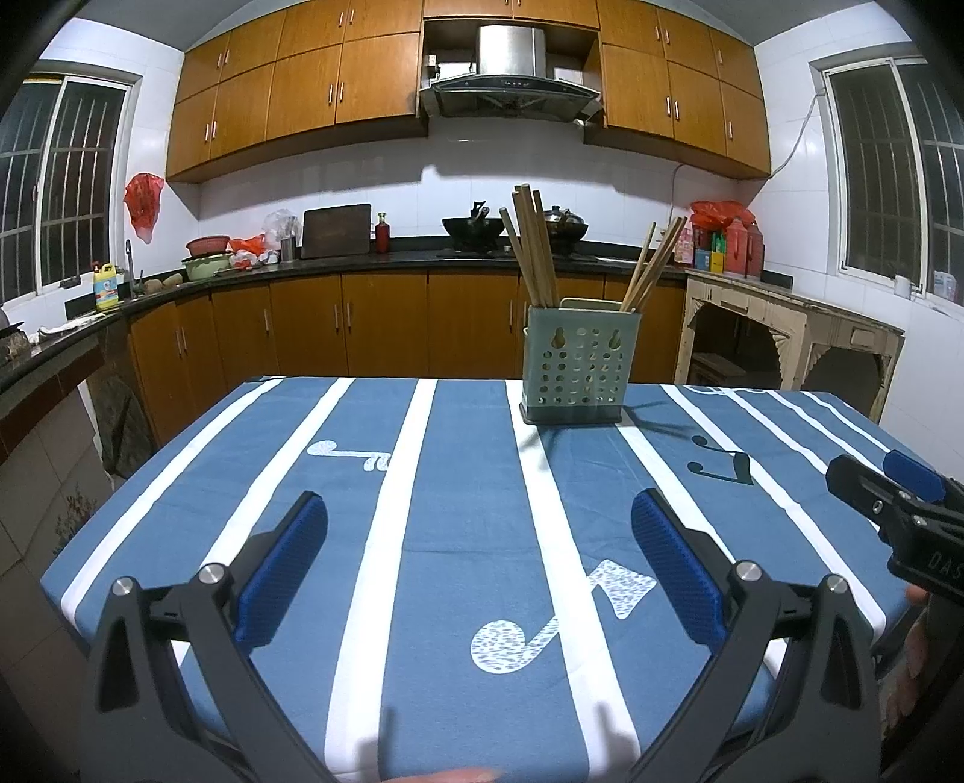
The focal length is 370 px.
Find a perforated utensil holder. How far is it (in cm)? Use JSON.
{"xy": [580, 346], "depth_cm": 40.9}
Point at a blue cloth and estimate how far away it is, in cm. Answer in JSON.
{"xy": [453, 705], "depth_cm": 14.4}
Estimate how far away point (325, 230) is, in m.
1.85
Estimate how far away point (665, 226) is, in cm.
190.3
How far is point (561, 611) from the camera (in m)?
0.21
